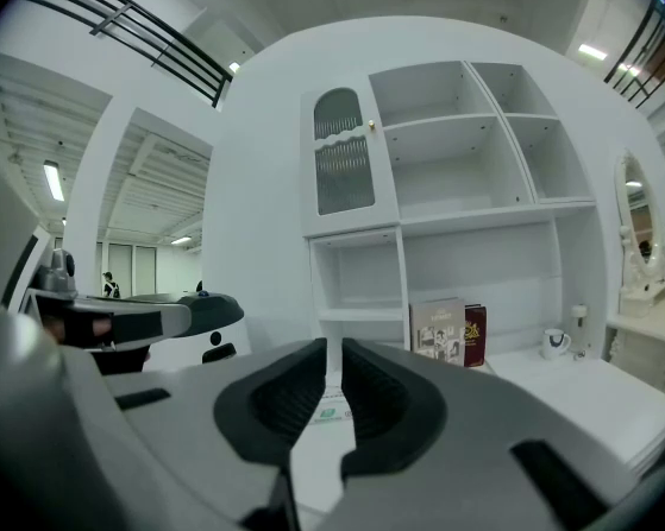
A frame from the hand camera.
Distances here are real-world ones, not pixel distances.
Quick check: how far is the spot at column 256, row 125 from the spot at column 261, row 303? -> 129.9 cm
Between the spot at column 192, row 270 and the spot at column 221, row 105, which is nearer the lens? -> The spot at column 221, row 105
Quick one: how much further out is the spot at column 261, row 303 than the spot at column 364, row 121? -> 52.3 cm
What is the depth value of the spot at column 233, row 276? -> 110.8 cm
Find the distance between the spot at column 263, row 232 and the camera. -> 100.0 cm
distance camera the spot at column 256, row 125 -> 107.5 cm
